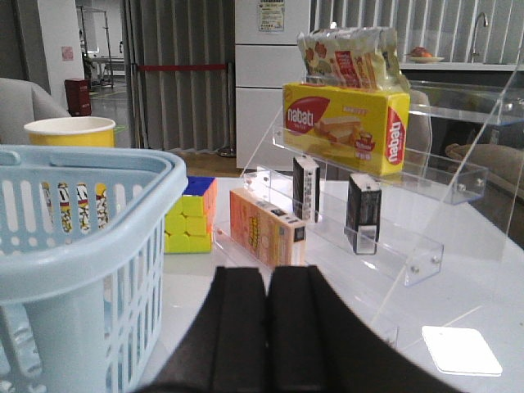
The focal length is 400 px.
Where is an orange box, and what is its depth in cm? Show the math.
Pixel: (352, 127)
Endpoints: (340, 163), (347, 88)
Apparent size = sqrt((347 - 340)^2 + (163 - 88)^2) = 75 px
Physical size ≈ 9.3 cm
Distance from the camera = focal length * physical size / apparent size = 400 * 9.3 / 75 = 49.6 cm
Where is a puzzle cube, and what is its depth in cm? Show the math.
Pixel: (188, 232)
Endpoints: (188, 252), (192, 176)
Apparent size = sqrt((192 - 188)^2 + (252 - 176)^2) = 76 px
Physical size ≈ 11.8 cm
Distance from the camera = focal length * physical size / apparent size = 400 * 11.8 / 76 = 62.1 cm
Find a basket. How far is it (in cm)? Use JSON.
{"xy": [80, 282], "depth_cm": 20.9}
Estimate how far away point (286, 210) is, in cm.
53.4
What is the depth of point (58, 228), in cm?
41.5
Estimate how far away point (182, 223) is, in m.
0.57
